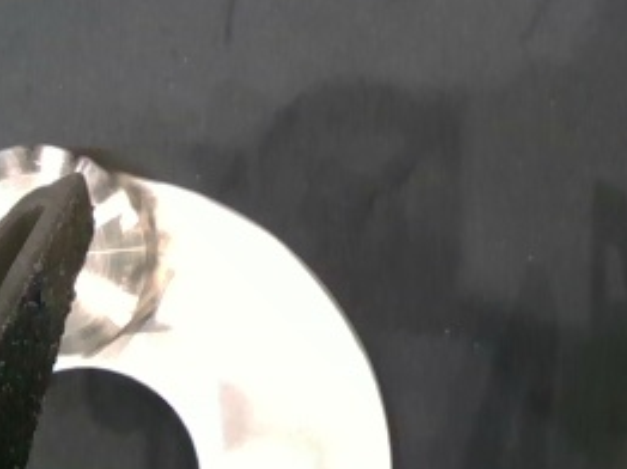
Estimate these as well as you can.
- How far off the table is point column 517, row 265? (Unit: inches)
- Approx. 0.0in.
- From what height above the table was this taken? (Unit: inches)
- Approx. 7.1in.
